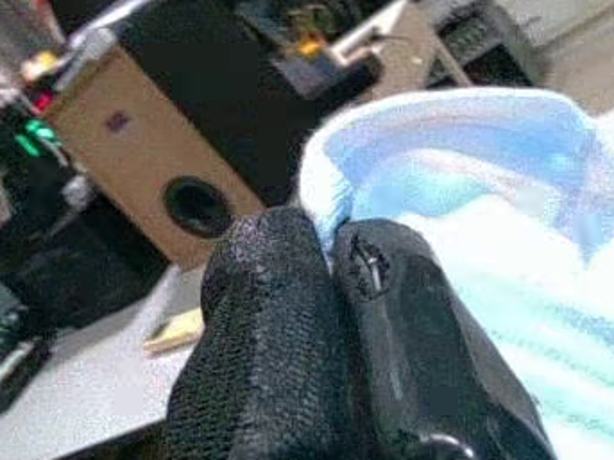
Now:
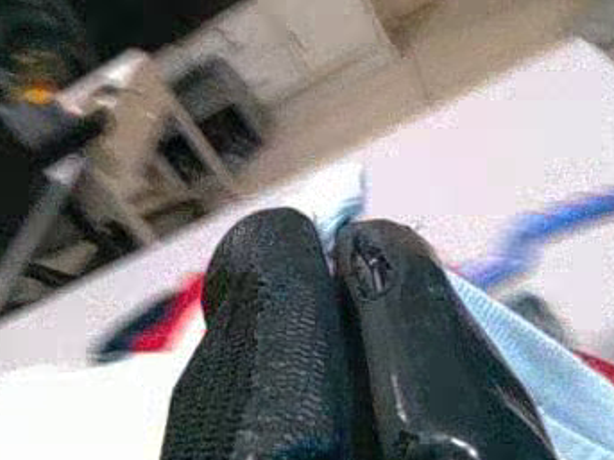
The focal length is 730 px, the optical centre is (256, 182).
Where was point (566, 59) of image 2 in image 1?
out of view
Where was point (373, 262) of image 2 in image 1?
on the gripper
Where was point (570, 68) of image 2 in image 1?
out of view
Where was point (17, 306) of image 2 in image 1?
hidden
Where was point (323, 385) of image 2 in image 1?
on the gripper
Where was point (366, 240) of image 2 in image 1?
on the gripper
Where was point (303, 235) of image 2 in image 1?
on the gripper
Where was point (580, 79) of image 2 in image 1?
out of view
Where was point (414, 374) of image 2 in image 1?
on the gripper
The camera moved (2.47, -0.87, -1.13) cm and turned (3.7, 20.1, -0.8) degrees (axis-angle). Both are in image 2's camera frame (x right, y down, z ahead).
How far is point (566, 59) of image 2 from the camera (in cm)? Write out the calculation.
In image 1: out of view, so can't triangulate
Estimated depth: about 66.4 cm
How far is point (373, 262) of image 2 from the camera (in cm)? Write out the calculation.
In image 1: it moves with the camera, so can't triangulate
Estimated depth: about 7.8 cm
